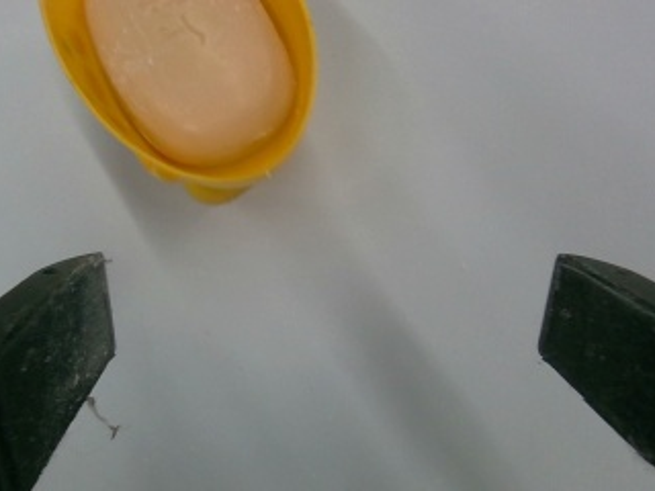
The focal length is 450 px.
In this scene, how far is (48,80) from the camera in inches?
7.52

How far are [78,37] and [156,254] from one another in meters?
0.080

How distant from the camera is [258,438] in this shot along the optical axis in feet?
0.501

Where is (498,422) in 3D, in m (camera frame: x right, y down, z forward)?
(0.057, 0.059, 0.153)

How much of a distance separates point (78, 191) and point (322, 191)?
0.101 meters

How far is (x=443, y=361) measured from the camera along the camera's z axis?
15.9 cm

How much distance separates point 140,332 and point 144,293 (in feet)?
0.048

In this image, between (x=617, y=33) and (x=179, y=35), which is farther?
(x=617, y=33)

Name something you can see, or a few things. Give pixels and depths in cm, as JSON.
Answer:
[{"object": "pale orange soap bar", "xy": [189, 70], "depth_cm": 13.5}]

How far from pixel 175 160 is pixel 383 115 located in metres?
0.087

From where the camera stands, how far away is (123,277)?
6.59 inches

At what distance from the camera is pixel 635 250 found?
0.168 meters

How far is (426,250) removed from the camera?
169mm

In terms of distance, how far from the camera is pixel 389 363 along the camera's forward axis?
159 mm

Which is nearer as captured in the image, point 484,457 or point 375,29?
point 484,457

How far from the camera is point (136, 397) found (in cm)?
15.6

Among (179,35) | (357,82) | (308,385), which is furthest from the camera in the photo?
(357,82)

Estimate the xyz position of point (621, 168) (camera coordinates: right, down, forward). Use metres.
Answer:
(0.110, -0.029, 0.176)
